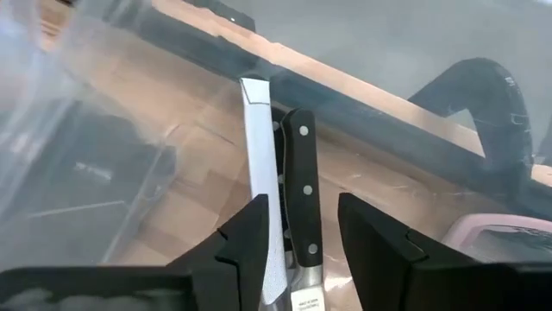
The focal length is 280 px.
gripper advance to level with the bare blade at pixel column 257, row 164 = 0.044 m
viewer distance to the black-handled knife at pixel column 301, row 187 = 0.172 m
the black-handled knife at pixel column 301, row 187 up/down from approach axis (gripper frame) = 0.023 m down
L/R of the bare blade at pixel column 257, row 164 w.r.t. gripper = Left
